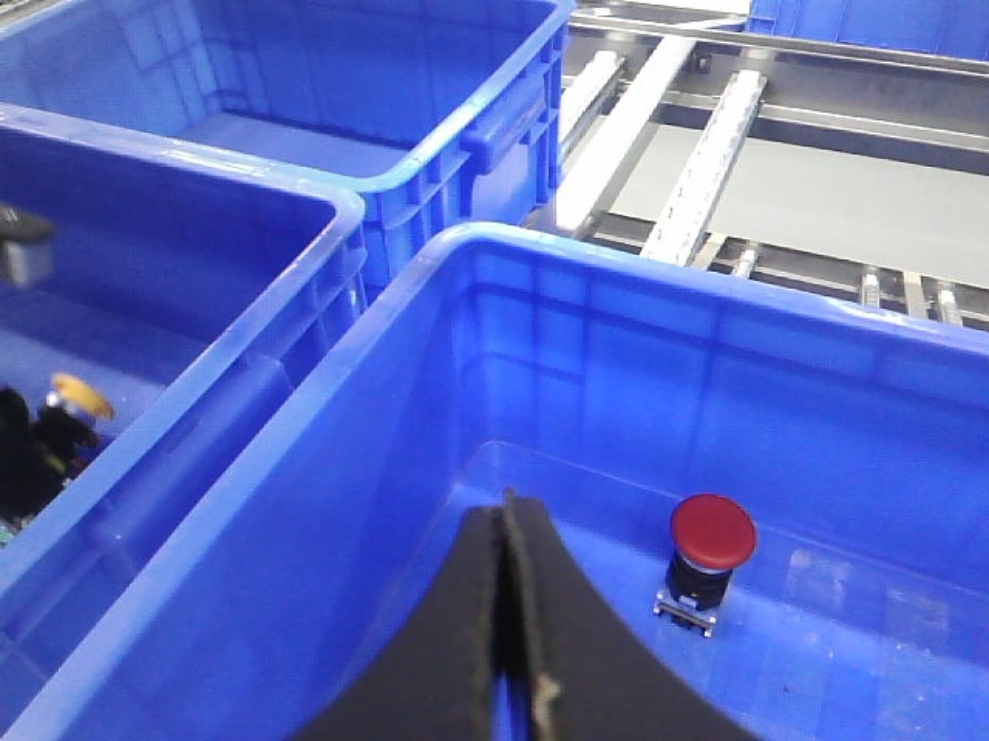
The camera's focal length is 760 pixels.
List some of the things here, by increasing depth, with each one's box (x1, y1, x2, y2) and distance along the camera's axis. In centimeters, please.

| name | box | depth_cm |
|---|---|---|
| red and black cylinder | [666, 494, 757, 611] | 35.3 |
| small metal part | [654, 588, 717, 638] | 39.5 |
| blue plastic bin | [6, 225, 989, 741] | 41.6 |
| blue plastic bin | [0, 105, 365, 735] | 52.7 |
| blue plastic bin | [0, 0, 573, 295] | 74.0 |

